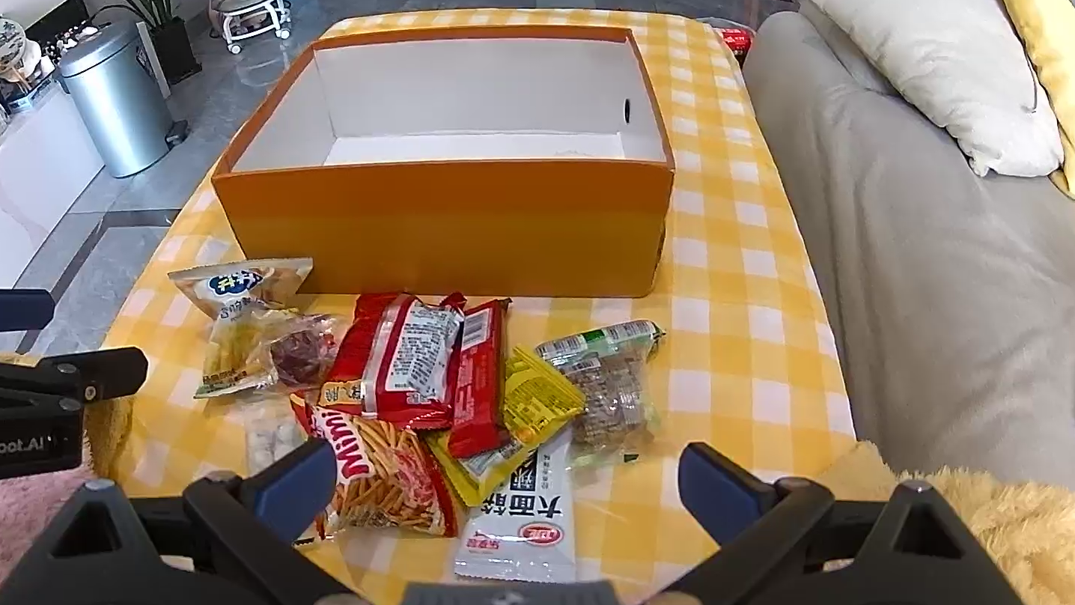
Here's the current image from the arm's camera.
[request] Which side, left or right, should the arm veer to deliberately nudge the checked cloth at 742,288?
[reply] right
[request] If this photo were flipped vertically, which side would the checked cloth at 742,288 be on, right or left?
[reply] right
